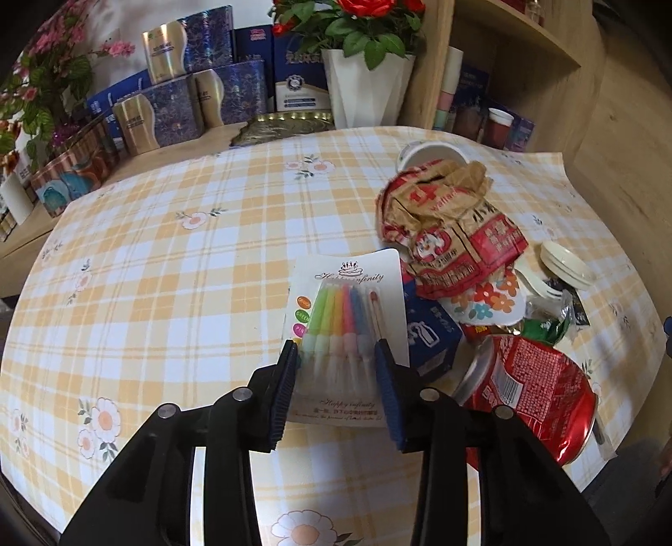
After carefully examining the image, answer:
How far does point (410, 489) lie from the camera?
119 mm

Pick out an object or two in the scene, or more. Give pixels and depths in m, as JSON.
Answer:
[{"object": "crushed red can", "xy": [534, 387], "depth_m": 0.118}, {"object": "paper cup", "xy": [429, 153], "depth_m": 0.220}, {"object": "blue carton", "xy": [429, 336], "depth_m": 0.144}, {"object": "rose vase", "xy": [366, 84], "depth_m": 0.351}, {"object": "checked tablecloth", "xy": [168, 269], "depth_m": 0.215}]

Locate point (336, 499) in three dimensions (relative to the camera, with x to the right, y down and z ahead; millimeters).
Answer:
(1, 135, 116)

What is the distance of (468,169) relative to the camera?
209 mm

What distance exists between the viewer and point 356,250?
23.6 centimetres

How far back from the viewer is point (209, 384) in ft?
0.51

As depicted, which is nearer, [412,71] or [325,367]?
[325,367]

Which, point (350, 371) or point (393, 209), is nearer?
point (350, 371)

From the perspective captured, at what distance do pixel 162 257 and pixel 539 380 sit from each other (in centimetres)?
33.9

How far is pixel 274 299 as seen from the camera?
0.20 meters

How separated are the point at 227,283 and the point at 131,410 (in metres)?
0.14

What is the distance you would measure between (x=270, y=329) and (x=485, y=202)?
17.8 cm

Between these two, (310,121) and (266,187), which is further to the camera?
(310,121)

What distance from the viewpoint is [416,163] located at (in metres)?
0.23

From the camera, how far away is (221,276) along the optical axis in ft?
0.70

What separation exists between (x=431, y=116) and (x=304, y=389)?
492 millimetres

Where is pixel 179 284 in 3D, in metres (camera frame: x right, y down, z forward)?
(-0.141, 0.005, 0.206)

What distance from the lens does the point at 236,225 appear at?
25.4 cm
